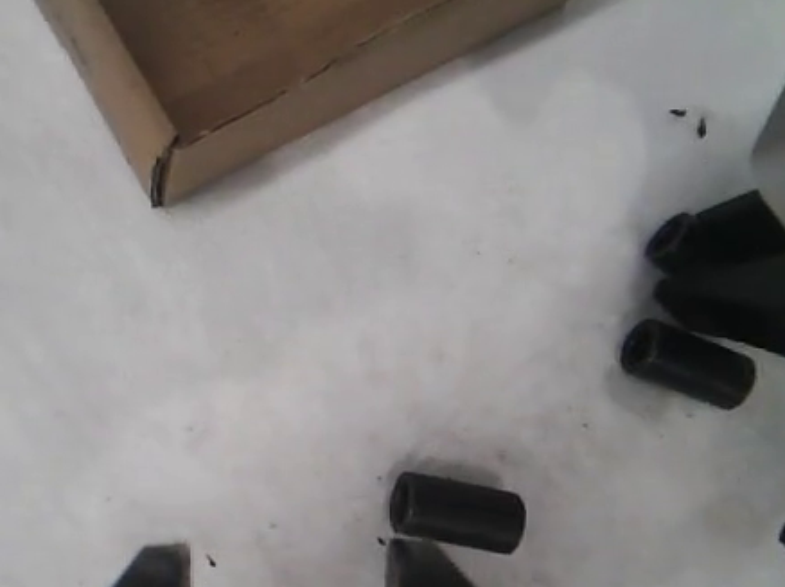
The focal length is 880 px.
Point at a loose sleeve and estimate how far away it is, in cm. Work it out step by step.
Location: (457, 512)
Endpoints: (391, 500), (525, 525)
Size in pixels = √((525 - 391)² + (525 - 500)²) = 136 px
Actual size ≈ 3.9 cm
Depth = focal length · actual size / size in pixels = 880 · 3.9 / 136 = 25.2 cm
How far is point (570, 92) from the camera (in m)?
0.281
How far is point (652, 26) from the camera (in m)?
0.288
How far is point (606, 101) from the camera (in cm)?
28.3
